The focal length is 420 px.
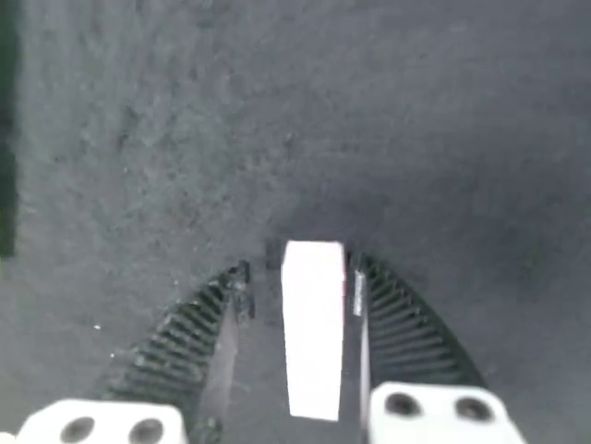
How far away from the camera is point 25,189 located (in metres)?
0.12

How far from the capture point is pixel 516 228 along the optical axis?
0.375 ft

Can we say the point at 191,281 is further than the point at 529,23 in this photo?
Yes

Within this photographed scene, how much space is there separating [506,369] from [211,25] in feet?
0.45

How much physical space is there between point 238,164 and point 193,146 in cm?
1.3

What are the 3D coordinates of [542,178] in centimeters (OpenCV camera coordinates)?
(6.4, -1.0, 10.7)

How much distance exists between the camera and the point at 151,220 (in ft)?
0.41

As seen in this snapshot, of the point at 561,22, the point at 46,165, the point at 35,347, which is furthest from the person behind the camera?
the point at 35,347

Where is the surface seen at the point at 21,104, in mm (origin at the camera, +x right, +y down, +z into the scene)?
(-71, -30, 112)

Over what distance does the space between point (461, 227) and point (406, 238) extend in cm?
1.5

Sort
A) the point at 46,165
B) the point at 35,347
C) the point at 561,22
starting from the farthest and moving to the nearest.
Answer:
the point at 35,347
the point at 46,165
the point at 561,22

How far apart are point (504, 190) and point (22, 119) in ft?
0.43

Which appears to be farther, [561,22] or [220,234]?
[220,234]

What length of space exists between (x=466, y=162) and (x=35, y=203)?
4.84 inches

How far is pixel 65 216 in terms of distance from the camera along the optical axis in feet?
0.41

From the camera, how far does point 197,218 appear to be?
0.12 m

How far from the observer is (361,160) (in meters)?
0.11

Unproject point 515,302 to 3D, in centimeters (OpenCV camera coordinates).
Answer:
(6.7, 2.5, 12.5)

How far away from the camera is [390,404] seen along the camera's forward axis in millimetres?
77

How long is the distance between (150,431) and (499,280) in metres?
0.10

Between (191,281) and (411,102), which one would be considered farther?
(191,281)

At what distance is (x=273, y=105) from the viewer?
0.346ft

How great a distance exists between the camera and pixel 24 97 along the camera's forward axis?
0.11 m
